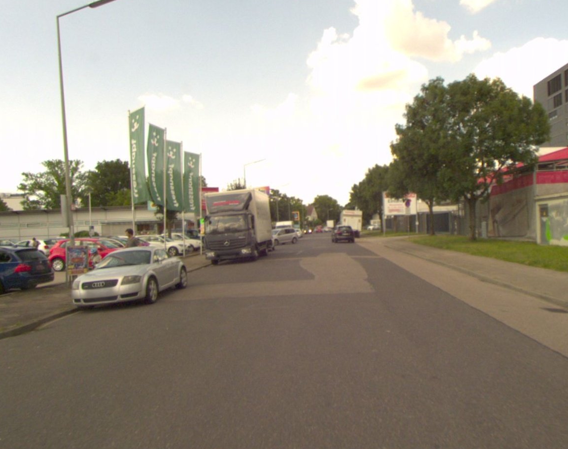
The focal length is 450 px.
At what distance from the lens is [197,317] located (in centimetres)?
901

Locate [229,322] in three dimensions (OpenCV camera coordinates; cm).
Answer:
(-97, 179, 825)

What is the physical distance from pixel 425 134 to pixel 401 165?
247 centimetres

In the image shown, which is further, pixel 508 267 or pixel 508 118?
pixel 508 118

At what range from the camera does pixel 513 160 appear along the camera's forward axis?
24.6 metres

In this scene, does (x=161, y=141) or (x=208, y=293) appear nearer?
(x=208, y=293)

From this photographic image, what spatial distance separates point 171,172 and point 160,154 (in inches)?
116

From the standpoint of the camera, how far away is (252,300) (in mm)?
10723

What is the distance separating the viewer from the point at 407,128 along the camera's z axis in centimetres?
2773

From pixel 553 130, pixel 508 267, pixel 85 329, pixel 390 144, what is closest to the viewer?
pixel 85 329

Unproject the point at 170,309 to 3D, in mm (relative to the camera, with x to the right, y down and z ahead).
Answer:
(-2544, 1936, 10389)

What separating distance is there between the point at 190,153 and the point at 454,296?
22.5m

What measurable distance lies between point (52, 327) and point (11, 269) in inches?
170

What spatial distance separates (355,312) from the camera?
352 inches

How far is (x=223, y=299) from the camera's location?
36.7ft

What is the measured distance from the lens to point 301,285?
1282 centimetres

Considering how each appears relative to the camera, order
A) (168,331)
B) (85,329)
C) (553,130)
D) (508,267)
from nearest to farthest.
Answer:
(168,331) → (85,329) → (508,267) → (553,130)

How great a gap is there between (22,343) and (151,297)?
2706 millimetres

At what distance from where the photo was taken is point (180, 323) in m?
8.60

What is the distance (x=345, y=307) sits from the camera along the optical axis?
947 cm

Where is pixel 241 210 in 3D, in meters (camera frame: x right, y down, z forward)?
(-1.92, -0.65, 21.83)

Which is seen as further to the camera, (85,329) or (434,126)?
(434,126)

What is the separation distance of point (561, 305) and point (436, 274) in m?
6.86
